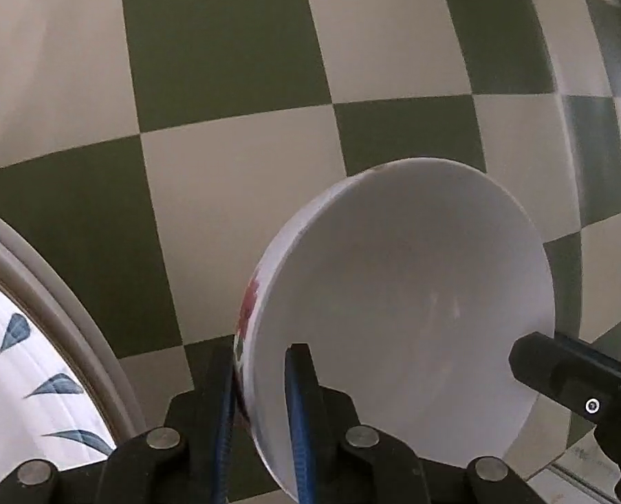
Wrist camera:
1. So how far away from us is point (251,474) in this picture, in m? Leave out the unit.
0.175
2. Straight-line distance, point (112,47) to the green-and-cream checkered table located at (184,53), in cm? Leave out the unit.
3.1
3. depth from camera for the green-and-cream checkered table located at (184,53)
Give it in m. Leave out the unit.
0.152
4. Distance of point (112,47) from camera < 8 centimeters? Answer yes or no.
No.
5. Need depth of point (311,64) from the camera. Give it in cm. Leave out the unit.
17.0
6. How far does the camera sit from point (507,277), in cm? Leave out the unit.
15.5
